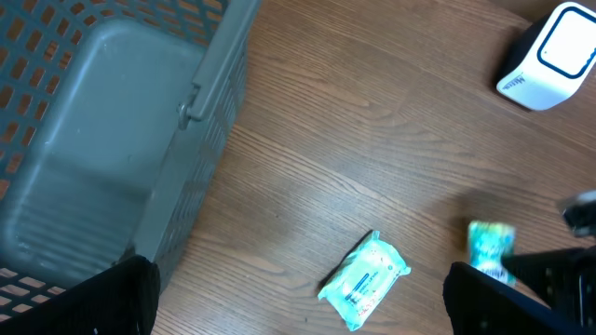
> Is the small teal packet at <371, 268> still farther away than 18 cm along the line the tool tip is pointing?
Yes
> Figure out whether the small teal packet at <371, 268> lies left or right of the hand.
Right
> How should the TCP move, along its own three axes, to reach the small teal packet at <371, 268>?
10.1 cm right, 24.1 cm down, 24.9 cm forward
